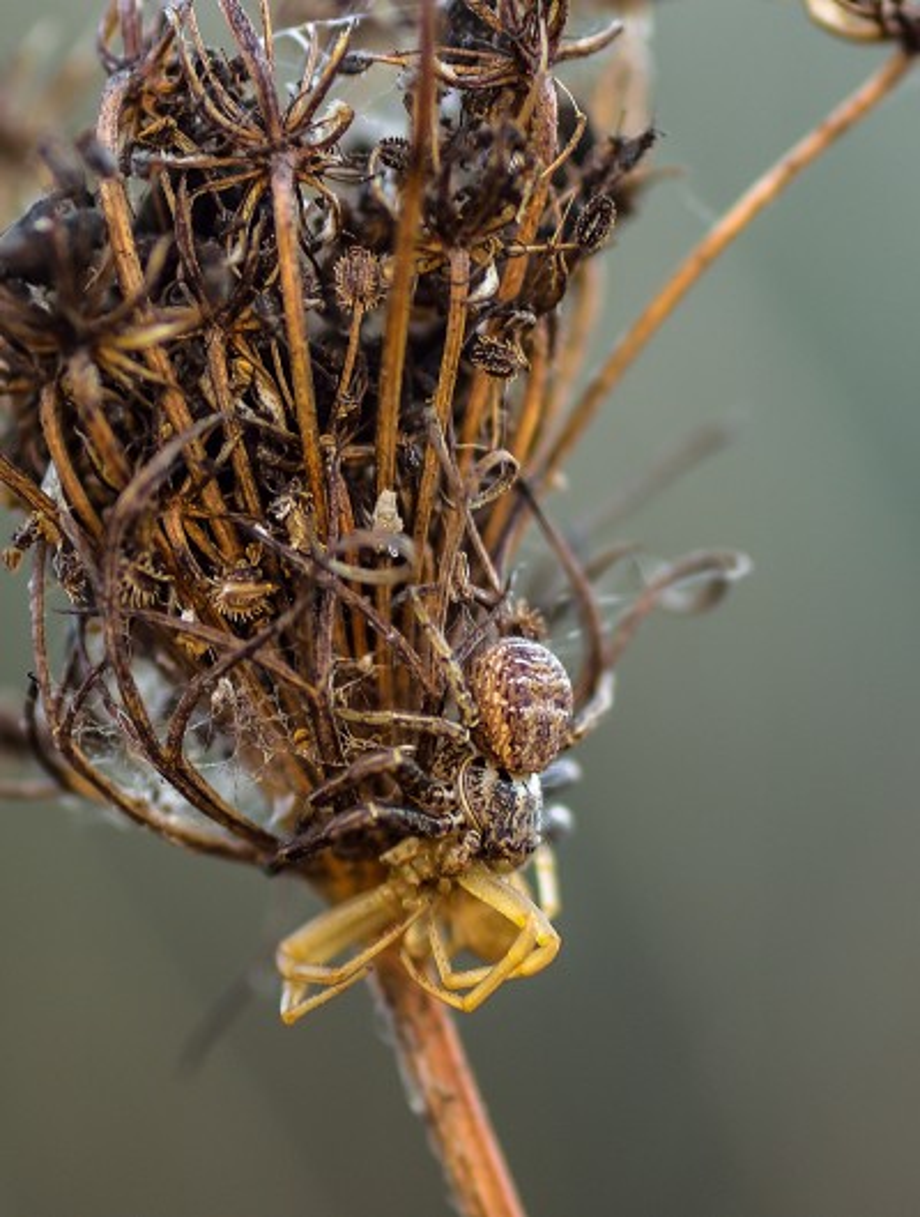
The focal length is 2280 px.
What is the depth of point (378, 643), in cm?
7.2
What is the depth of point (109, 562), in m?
0.067
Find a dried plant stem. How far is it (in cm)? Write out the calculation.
Location: (718, 245)
Endpoints: (539, 465), (898, 51)
Span in pixels = √((898 - 539)² + (465 - 51)²) = 548 px
True span ≈ 1.9 cm
Distance = focal length · true span / span in pixels = 2280 · 1.9 / 548 = 7.9 cm
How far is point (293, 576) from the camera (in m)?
0.070
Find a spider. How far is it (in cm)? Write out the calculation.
Location: (451, 833)
Endpoints: (290, 1022), (548, 649)
Span in pixels = √((548 - 290)² + (1022 - 649)²) = 454 px
True span ≈ 1.5 cm
Distance = focal length · true span / span in pixels = 2280 · 1.5 / 454 = 7.5 cm
